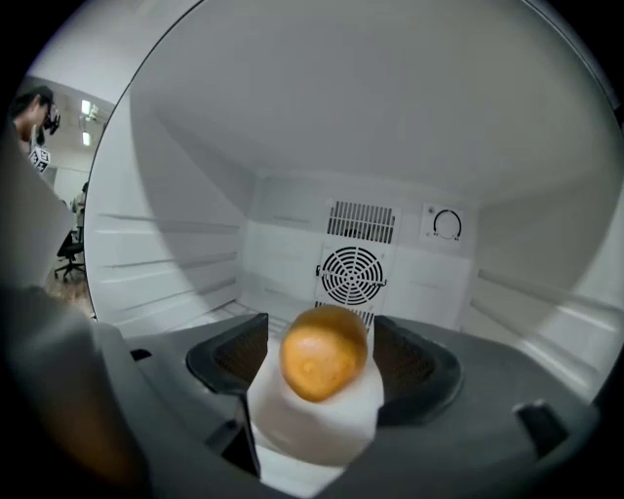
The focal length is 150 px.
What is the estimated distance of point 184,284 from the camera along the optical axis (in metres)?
0.133

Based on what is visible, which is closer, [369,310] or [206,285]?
[206,285]

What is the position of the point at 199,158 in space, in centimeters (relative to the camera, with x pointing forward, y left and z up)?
(12.0, 12.4, 9.5)

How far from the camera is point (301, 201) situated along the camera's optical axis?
0.697 feet

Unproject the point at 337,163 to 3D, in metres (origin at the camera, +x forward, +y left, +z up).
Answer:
(0.157, -0.027, 0.097)

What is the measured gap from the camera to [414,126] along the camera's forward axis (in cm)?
7.5

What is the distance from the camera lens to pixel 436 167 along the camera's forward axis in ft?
0.359

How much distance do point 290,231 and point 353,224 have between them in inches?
3.63

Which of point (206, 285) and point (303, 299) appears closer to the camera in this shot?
point (206, 285)

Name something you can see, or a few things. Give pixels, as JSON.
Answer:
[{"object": "white dish", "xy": [312, 429]}]

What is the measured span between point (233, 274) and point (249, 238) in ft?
0.206

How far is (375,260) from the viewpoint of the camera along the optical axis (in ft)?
0.614

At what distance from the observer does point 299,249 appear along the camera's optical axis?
213 millimetres

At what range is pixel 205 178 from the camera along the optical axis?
5.35 inches

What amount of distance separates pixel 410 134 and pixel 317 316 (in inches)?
6.31

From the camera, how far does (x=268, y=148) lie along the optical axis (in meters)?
0.141

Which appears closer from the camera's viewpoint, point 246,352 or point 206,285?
point 246,352
